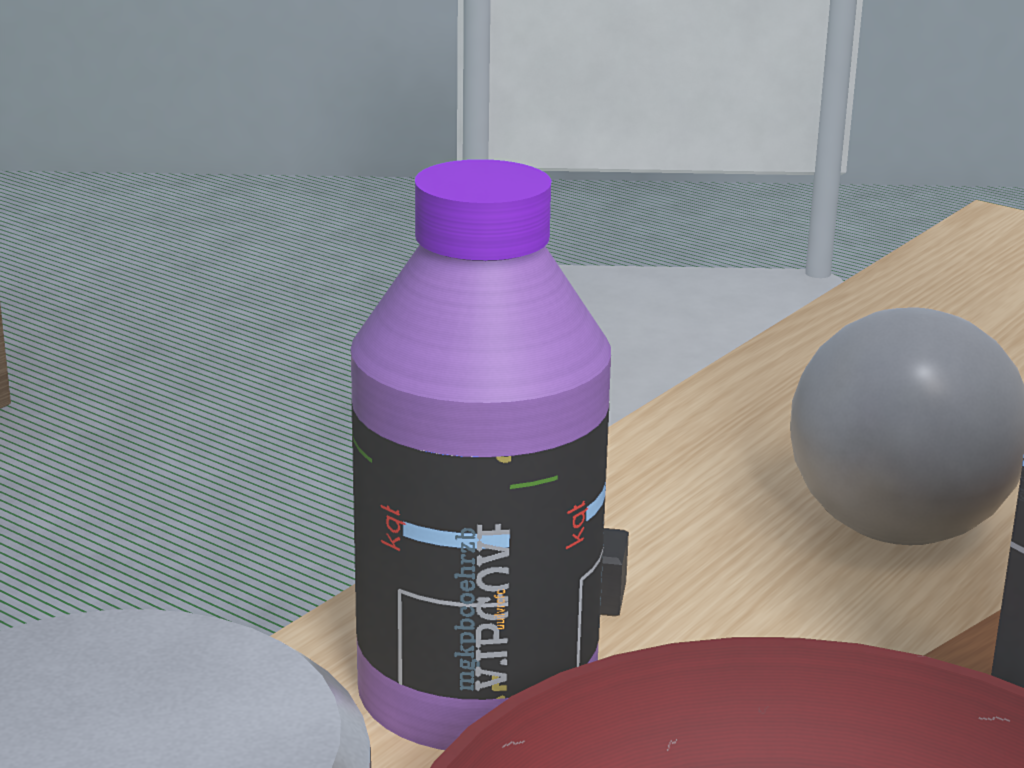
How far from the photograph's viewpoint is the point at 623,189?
3.731 meters

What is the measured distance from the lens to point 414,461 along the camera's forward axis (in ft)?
1.336

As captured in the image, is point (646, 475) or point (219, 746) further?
point (646, 475)

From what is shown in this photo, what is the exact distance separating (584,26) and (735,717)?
159.9 cm

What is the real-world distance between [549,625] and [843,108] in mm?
1613

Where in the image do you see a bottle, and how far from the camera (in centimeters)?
(476, 460), 40.3 centimeters

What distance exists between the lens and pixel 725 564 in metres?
0.517

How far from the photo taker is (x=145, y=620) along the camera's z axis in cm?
28.0

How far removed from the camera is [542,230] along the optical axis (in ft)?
1.329

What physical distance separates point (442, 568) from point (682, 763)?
0.068m

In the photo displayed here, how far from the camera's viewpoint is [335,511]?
8.179ft

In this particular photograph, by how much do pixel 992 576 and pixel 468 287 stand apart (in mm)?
196

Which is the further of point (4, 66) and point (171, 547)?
point (4, 66)

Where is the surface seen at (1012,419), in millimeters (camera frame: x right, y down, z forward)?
(134, 10, 498)

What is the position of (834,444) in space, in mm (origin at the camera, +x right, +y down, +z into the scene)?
(87, 16, 501)

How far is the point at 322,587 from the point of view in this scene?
2314 mm

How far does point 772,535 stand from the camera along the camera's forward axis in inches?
20.97

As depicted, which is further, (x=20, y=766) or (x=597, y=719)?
(x=597, y=719)
